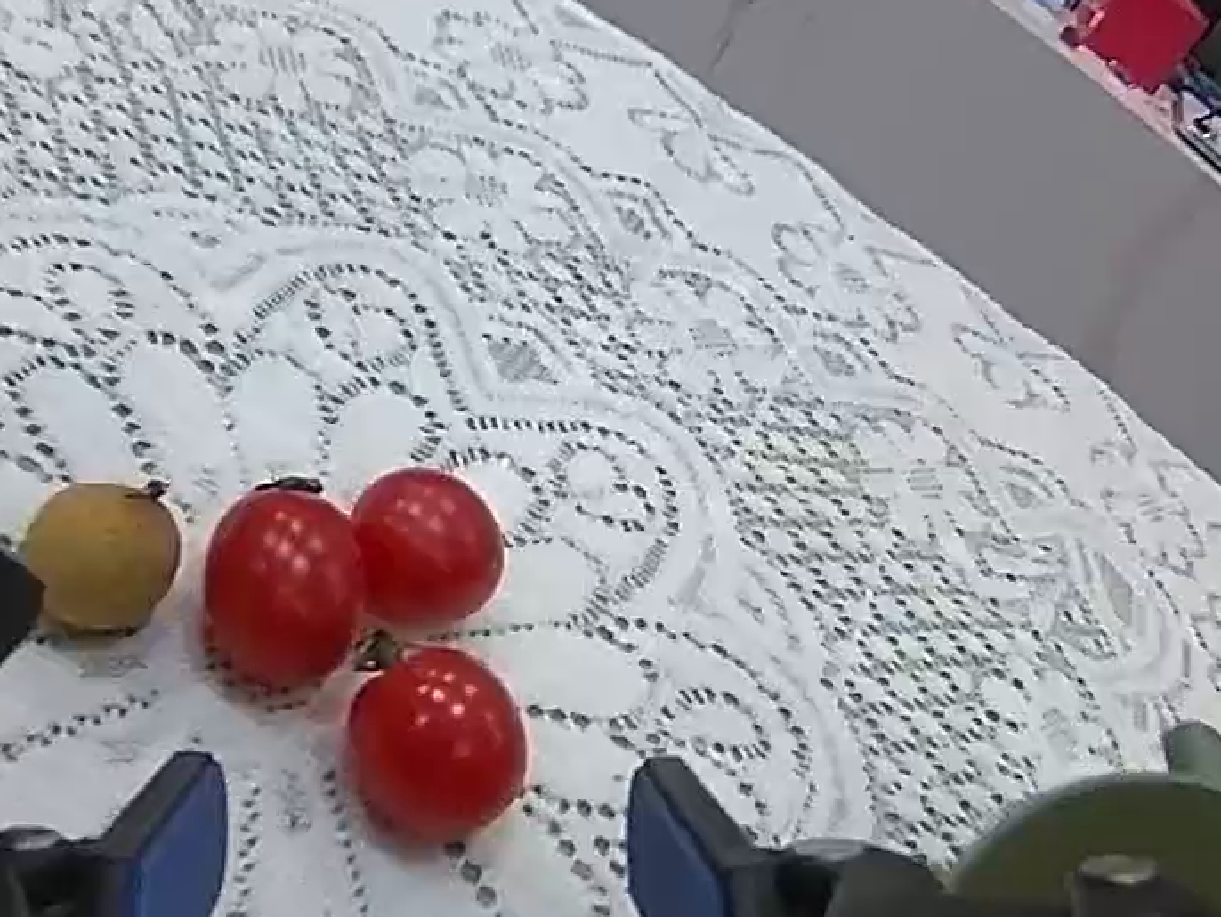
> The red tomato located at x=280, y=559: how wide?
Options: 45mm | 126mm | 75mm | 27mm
27mm
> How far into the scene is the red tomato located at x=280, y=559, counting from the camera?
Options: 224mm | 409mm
224mm
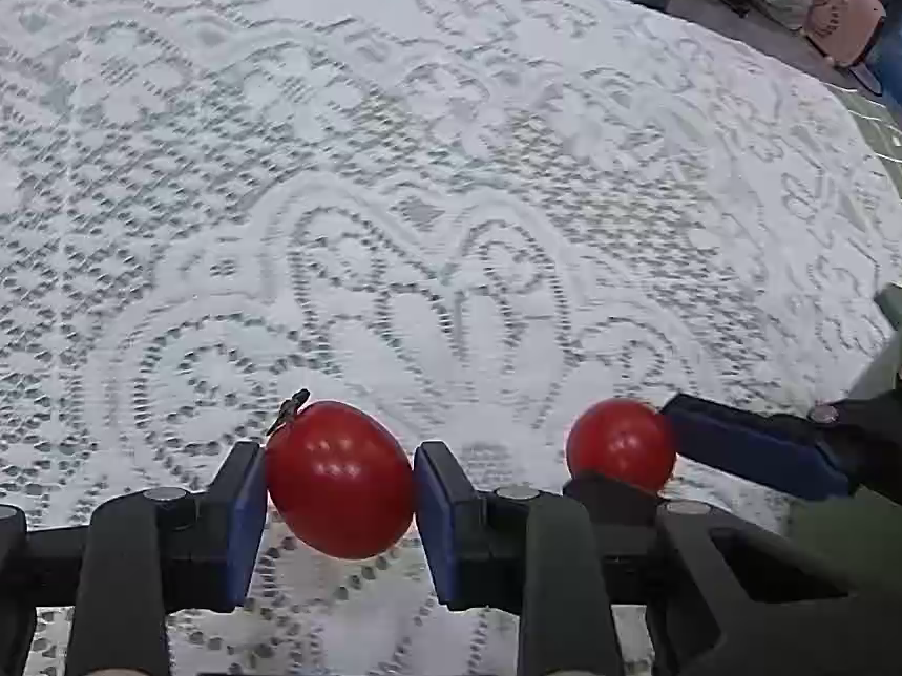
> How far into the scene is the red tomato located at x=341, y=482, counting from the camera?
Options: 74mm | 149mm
149mm
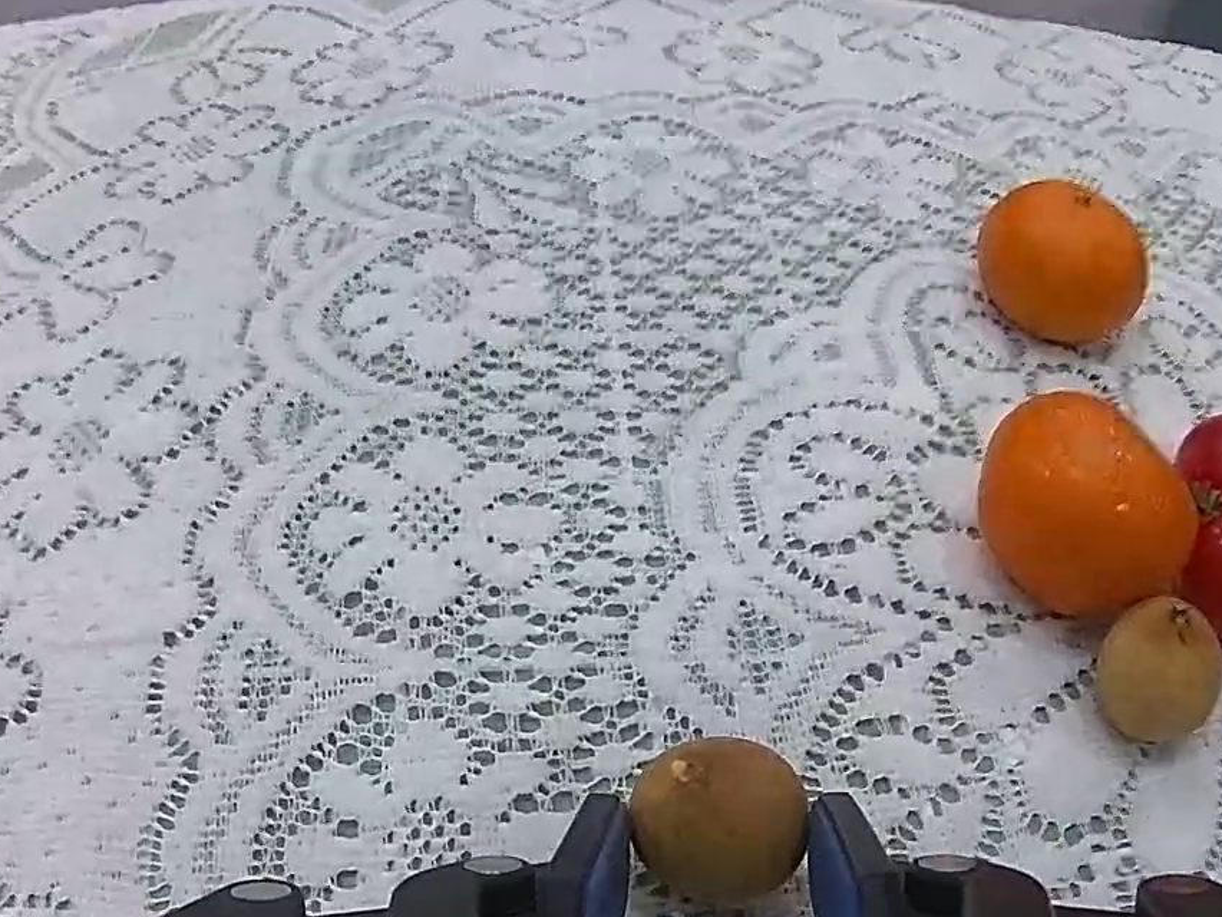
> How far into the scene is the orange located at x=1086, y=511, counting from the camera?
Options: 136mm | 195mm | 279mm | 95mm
195mm
